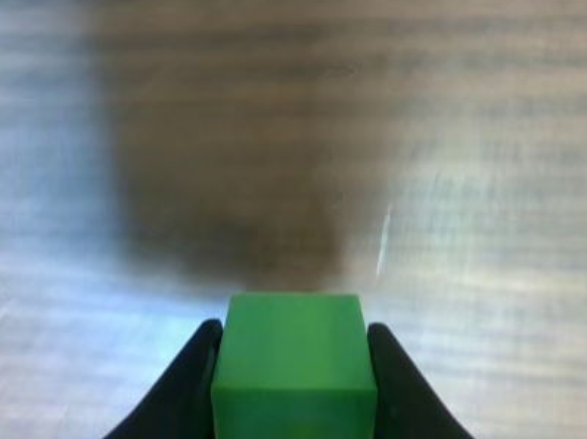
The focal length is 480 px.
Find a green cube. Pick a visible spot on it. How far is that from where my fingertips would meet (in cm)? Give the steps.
Where the fingertips would meet: pixel (292, 350), depth ~ 9.9 cm
Green cube: pixel (295, 389), depth ~ 7.7 cm
Forward = object depth - fingertip depth = 7.7 - 9.9 = -2.2 cm
Right of the fingertips ~ 0.0 cm
Down from the fingertips ~ -0.1 cm
Distance = sqrt(forward**2 + right**2 + down**2) = sqrt((-2.2)**2 + 0.0**2 + (-0.1)**2) = 2.2 cm
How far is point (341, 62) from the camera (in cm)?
10.0
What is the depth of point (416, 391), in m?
0.07
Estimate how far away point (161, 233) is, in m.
0.11
